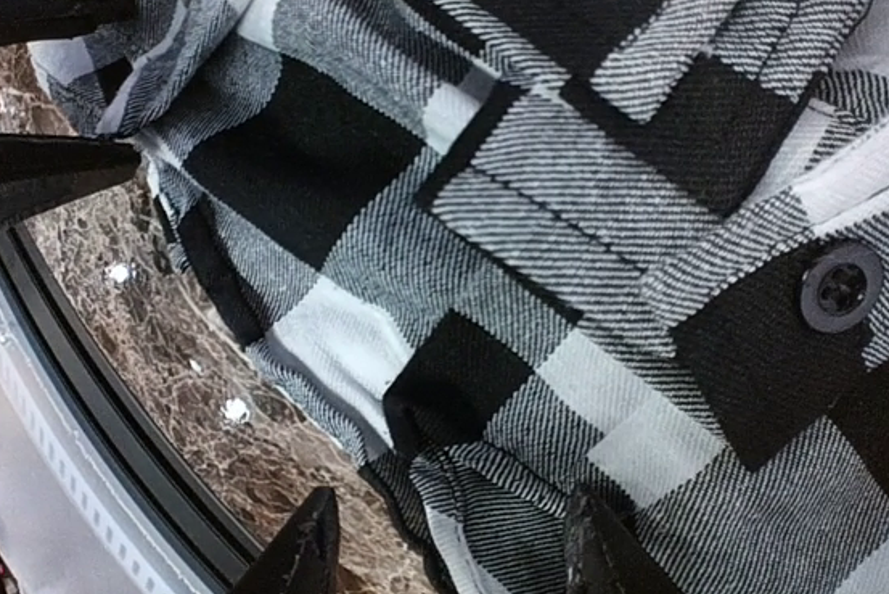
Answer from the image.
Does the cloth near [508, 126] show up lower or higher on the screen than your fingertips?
higher
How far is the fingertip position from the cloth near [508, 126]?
6.9 centimeters
